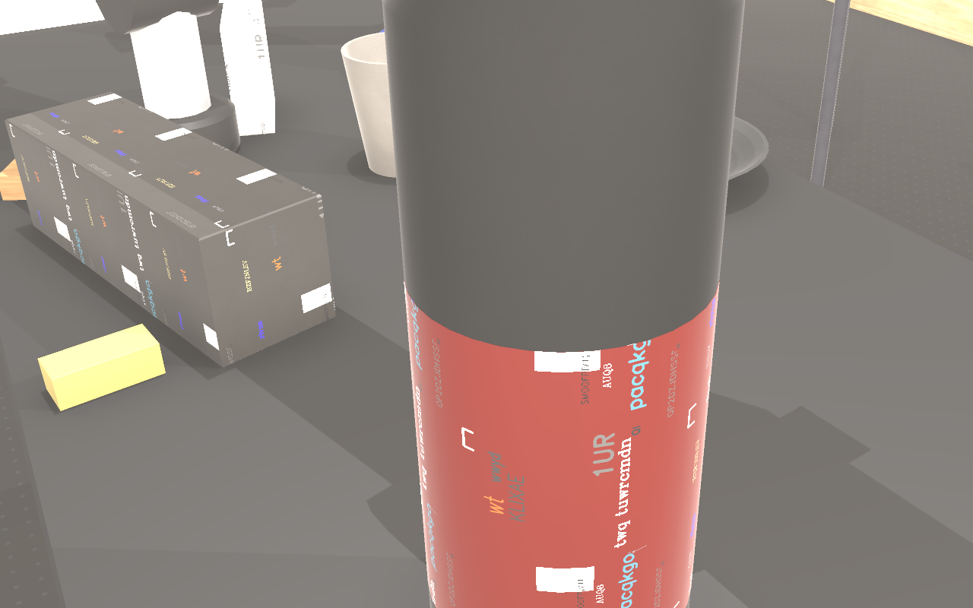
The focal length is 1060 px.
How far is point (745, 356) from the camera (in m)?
0.536
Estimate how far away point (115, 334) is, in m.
0.538
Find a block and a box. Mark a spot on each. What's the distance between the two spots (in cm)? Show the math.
Block: pixel (101, 366), depth ≈ 51.7 cm
Box: pixel (177, 223), depth ≈ 52.1 cm
Offset across the image ≈ 7.9 cm
Depth offset = 52.1 − 51.7 = 0.4 cm
Distance = √(offset across the image² + depth offset²) = √(7.9² + 0.4²) = 7.9 cm
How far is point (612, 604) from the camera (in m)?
0.308
